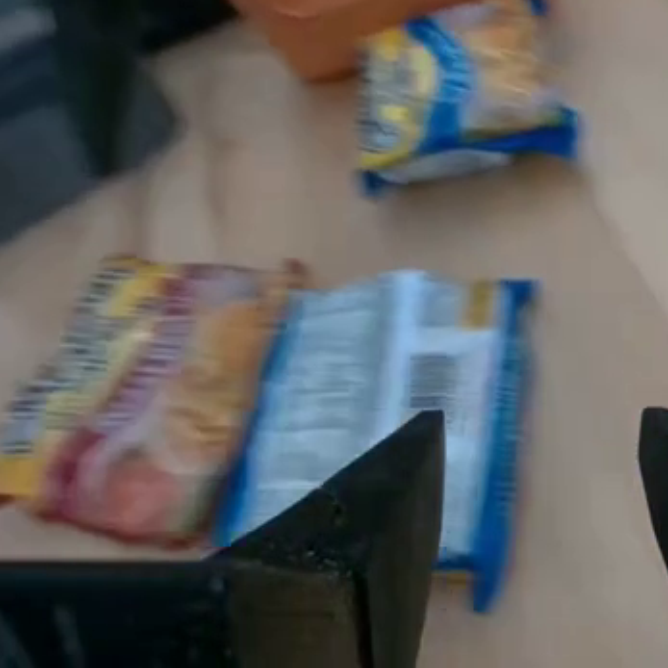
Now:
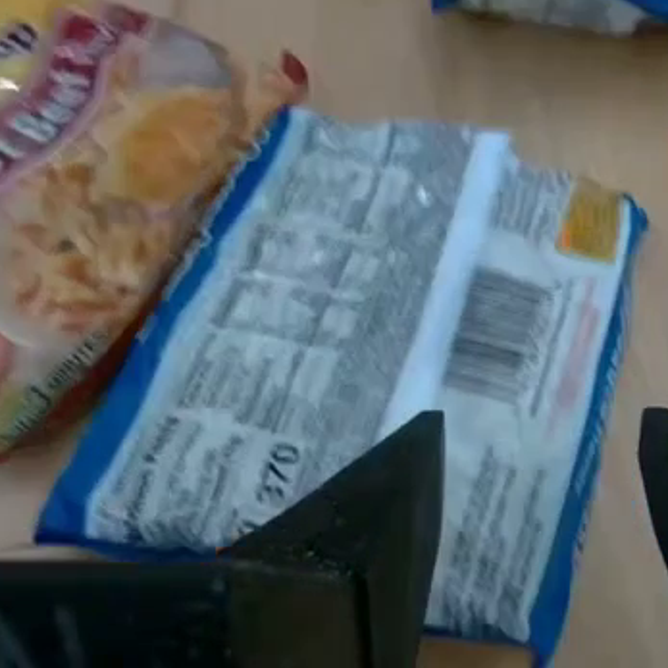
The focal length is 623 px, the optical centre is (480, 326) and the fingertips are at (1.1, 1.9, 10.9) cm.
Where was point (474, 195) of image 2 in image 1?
[404, 312]
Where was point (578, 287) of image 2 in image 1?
[478, 349]
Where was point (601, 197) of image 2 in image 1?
[485, 288]
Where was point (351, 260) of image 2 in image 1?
[344, 373]
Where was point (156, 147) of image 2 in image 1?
[229, 342]
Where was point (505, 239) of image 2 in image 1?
[427, 333]
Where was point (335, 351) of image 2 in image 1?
[346, 428]
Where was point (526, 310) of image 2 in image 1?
[447, 372]
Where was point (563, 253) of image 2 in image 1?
[465, 330]
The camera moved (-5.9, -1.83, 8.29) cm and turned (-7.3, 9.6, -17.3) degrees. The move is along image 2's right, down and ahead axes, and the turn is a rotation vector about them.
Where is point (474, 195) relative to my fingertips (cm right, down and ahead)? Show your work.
Match in image 1: (404, 312)
Lens distortion: small
With the camera's turn undone = (404, 312) rotated by (7.3, -9.6, 17.3) degrees = (315, 192)
Disparity in x = 315 − 474 = -159 px
Pixels from centre = 315 − 480 = -165 px
Depth = (focal length × move right − pixels from centre × move ahead) / disparity = (623 × (-5.9) − (-165) × 8.29) / (-159) = (-3675.7 − (-1367.85)) / (-159) = -2307.85 / (-159) = 14.5 cm
Right of the camera = (x − centre x) × depth / focal length = (474 − 480) × 14.5 / 623 = -0.1 cm
Down from the camera = (y − centre y) × depth / focal length = (195 − 326) × 14.5 / 623 = -3.0 cm
From the fingertips = (right, down, depth) − fingertips = (-0.1, -3.0, 14.5) − (1.1, 1.9, 10.9) = (-1.2, -4.9, 3.6) cm
Between the fingers? no
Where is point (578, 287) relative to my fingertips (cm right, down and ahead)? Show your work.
Match in image 1: (478, 349)
Lens distortion: small
With the camera's turn undone = (478, 349) rotated by (7.3, -9.6, 17.3) degrees = (379, 253)
Disparity in x = 379 − 578 = -199 px
Pixels from centre = 379 − 480 = -101 px
Depth = (focal length × move right − pixels from centre × move ahead) / disparity = (623 × (-5.9) − (-101) × 8.29) / (-199) = (-3675.7 − (-837.29)) / (-199) = -2838.41 / (-199) = 14.3 cm
Right of the camera = (x − centre x) × depth / focal length = (578 − 480) × 14.3 / 623 = 2.2 cm
Down from the camera = (y − centre y) × depth / focal length = (287 − 326) × 14.3 / 623 = -0.9 cm
From the fingertips = (right, down, depth) − fingertips = (2.2, -0.9, 14.3) − (1.1, 1.9, 10.9) = (1.1, -2.8, 3.4) cm
Between the fingers? no
